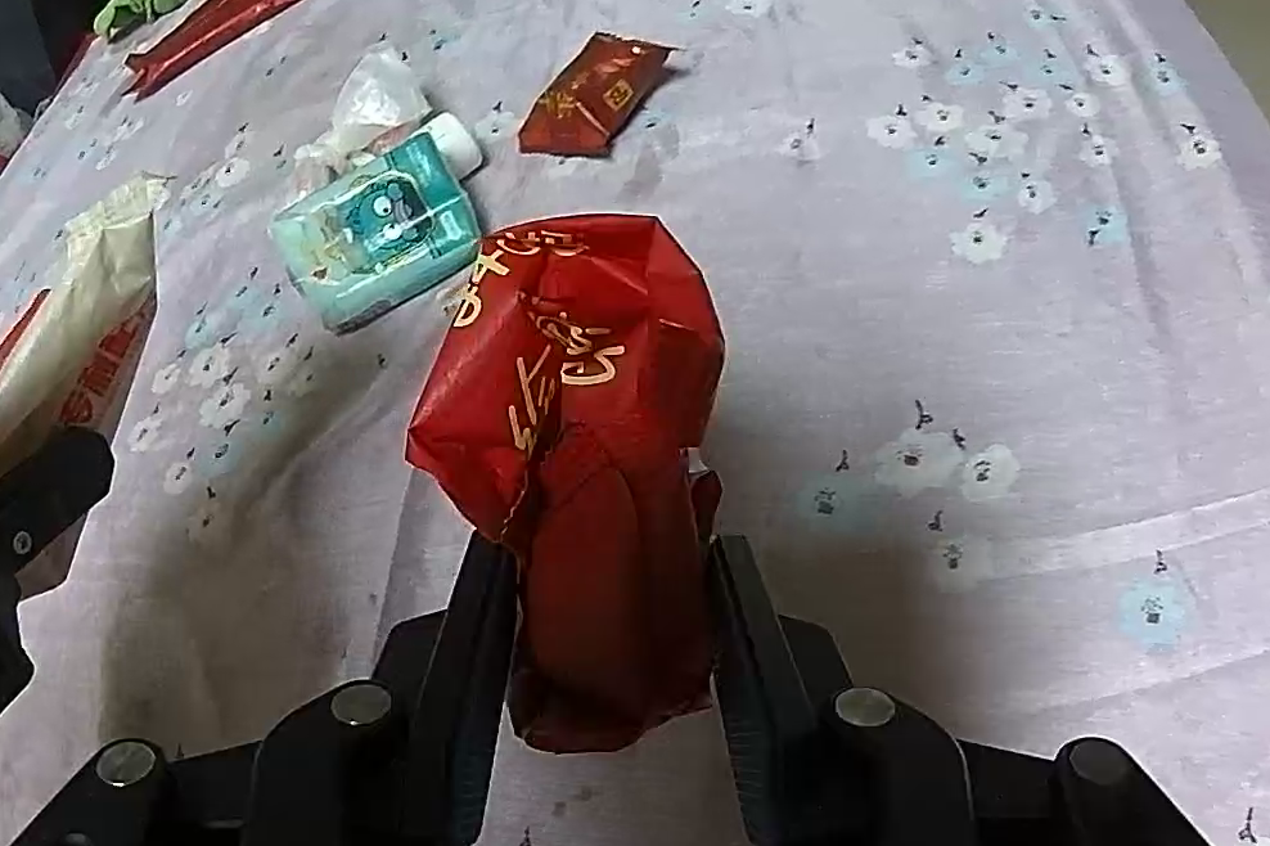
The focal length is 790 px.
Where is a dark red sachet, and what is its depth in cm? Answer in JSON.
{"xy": [599, 91], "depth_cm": 33.0}
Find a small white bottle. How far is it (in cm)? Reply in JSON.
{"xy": [451, 136], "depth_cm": 34.0}
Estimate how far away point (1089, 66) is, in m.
0.299
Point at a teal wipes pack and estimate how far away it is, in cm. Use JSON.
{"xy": [381, 233], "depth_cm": 31.0}
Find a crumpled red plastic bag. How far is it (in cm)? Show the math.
Location: (580, 387)
Edge pixels: (549, 751), (573, 216)
Span in the image = √((573 − 549)² + (751 − 216)²) = 536 px
Physical span ≈ 8.1 cm
Depth = focal length × physical span ÷ span in the image = 790 × 8.1 ÷ 536 = 11.9 cm
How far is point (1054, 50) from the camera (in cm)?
31.1
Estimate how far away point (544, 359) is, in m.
0.112
